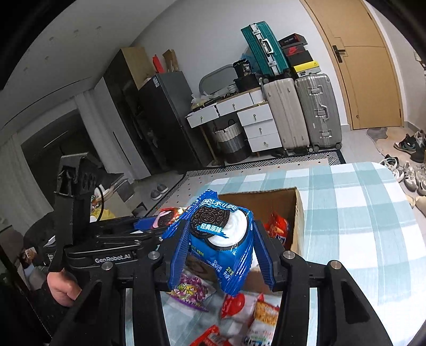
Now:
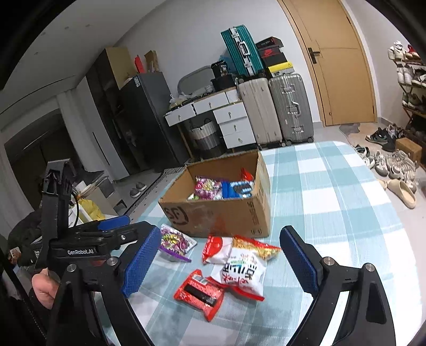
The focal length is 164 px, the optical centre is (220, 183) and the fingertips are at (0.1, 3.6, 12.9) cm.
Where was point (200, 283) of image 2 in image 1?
[216, 344]
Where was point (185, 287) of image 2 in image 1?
[200, 345]
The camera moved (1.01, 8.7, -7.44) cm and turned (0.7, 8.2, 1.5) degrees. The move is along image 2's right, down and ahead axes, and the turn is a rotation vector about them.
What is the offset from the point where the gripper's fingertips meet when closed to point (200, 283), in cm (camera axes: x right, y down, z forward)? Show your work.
Match in image 1: (216, 344)
Lens distortion: too large to triangulate
Depth by eye: about 22.6 cm
Right of the camera: about -3.3 cm
Down from the camera: about 15.9 cm
From the fingertips = (right, down, depth) - fingertips = (-3.3, 15.9, 22.6) - (0.1, 3.6, 12.9) = (-3.4, 12.3, 9.7) cm
Would the fingertips close on that exact spot? no
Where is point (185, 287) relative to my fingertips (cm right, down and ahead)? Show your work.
Match in image 1: (200, 345)
Lens distortion: too large to triangulate
Depth by eye: about 22.5 cm
Right of the camera: about -5.8 cm
Down from the camera: about 17.1 cm
From the fingertips = (right, down, depth) - fingertips = (-5.8, 17.1, 22.5) - (0.1, 3.6, 12.9) = (-5.9, 13.5, 9.6) cm
Would the fingertips close on that exact spot? no
